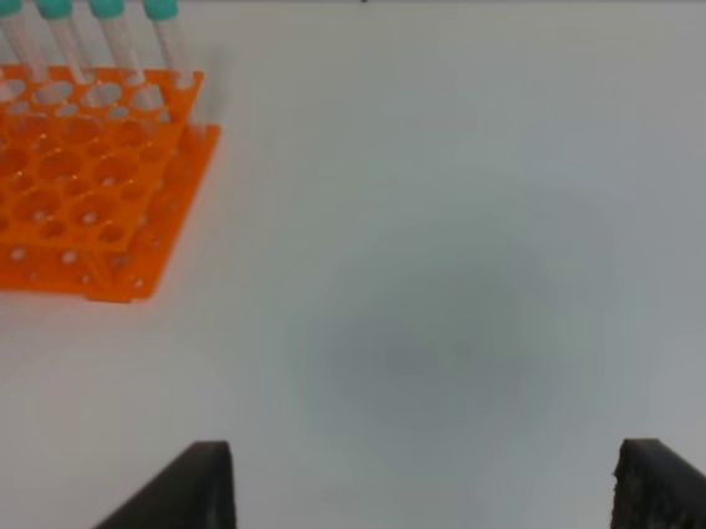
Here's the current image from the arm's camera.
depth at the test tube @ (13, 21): 27 cm
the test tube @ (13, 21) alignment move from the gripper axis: left 13 cm; up 6 cm
